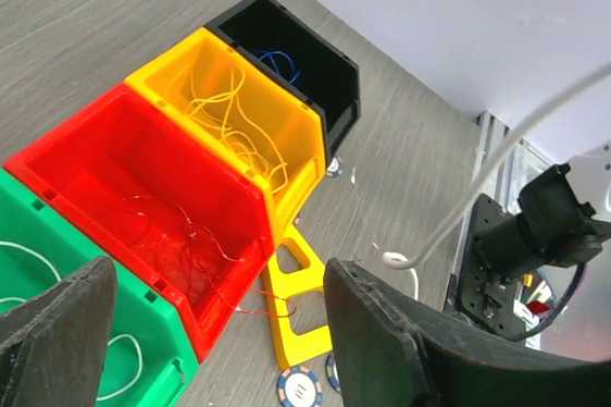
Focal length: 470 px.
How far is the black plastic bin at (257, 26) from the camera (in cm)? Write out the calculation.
True size: about 18.4 cm
Opposite edges: (240, 2), (352, 124)
Size in pixels = sqrt((352 - 240)^2 + (124 - 2)^2) = 166 px
Depth = focal length * true size / size in pixels = 470 * 18.4 / 166 = 52.1 cm
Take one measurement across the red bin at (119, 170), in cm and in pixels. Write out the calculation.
True size: about 18.0 cm
Opposite edges: (70, 118), (245, 291)
Size in pixels = sqrt((245 - 70)^2 + (291 - 118)^2) = 246 px
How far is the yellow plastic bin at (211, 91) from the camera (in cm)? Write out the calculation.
True size: about 18.3 cm
Opposite edges: (174, 47), (310, 194)
Size in pixels = sqrt((310 - 174)^2 + (194 - 47)^2) = 200 px
Depth = focal length * true size / size in pixels = 470 * 18.3 / 200 = 43.0 cm
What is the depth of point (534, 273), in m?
0.592
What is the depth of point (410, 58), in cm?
73.9
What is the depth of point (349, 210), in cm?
51.4
